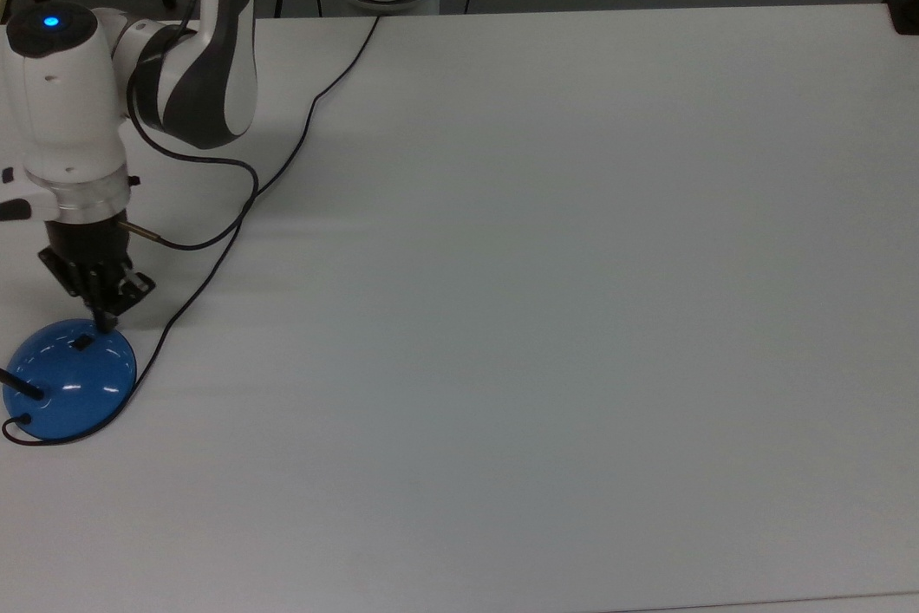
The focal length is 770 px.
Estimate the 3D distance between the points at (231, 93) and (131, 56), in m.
0.09
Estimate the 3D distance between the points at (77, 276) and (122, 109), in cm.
19.0
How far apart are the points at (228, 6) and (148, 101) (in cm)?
11.1
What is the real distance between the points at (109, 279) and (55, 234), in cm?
7.4
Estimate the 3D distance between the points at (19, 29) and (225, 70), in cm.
16.0
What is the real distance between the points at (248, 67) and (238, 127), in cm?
5.6
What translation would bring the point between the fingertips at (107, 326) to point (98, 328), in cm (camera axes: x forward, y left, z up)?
-1.1, 0.5, -0.2
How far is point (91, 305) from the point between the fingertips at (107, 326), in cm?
4.5
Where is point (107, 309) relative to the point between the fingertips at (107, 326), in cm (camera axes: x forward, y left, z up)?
-3.8, -1.7, 2.0
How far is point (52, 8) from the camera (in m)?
0.62
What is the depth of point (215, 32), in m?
0.68
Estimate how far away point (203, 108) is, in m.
0.69
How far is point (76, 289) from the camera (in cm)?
81.1
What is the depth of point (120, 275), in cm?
77.8
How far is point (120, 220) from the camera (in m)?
0.75
